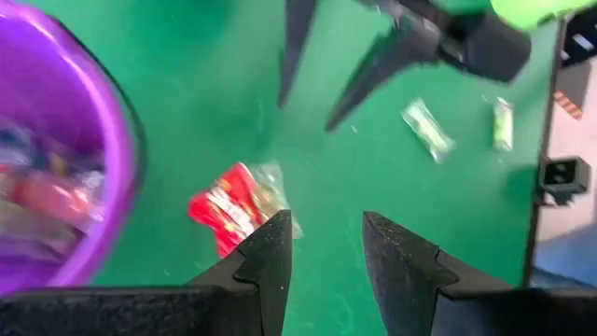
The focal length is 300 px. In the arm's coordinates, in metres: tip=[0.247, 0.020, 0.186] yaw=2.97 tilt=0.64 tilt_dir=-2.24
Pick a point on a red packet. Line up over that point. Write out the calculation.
Red packet: pixel (222, 208)
Going straight down, the gripper lands at: (244, 230)
Offset right in the image ≈ -0.023 m
Offset up in the image ≈ 0.018 m
Image right, in the arm's axes = (cos(yaw), sin(yaw)) = (cos(2.97), sin(2.97)) = (-0.985, 0.171)
Image up, in the arm's axes = (-sin(yaw), cos(yaw)) = (-0.171, -0.985)
Move = offset right × image right + offset up × image up = -0.023 × (-0.985, 0.171) + 0.018 × (-0.171, -0.985) = (0.020, -0.022) m
New position = tip + move = (0.247, 0.020) + (0.020, -0.022) = (0.267, -0.002) m
Length of the move = √(0.020² + (-0.022)²) = 0.030 m
Lined up to begin with (within 0.02 m)? 0.030 ≥ 0.02, so no
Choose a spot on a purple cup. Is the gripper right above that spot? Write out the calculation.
Purple cup: pixel (59, 96)
Going straight down, the gripper lands at: (244, 230)
Offset right in the image ≈ -0.133 m
Offset up in the image ≈ 0.080 m
Image right, in the arm's axes = (cos(yaw), sin(yaw)) = (cos(2.97), sin(2.97)) = (-0.985, 0.171)
Image up, in the arm's axes = (-sin(yaw), cos(yaw)) = (-0.171, -0.985)
Move = offset right × image right + offset up × image up = -0.133 × (-0.985, 0.171) + 0.080 × (-0.171, -0.985) = (0.117, -0.102) m
New position = tip + move = (0.247, 0.020) + (0.117, -0.102) = (0.364, -0.082) m
Length of the move = √(0.117² + (-0.102)²) = 0.155 m
Lined up (within 0.02 m)? 0.155 ≥ 0.02, so no
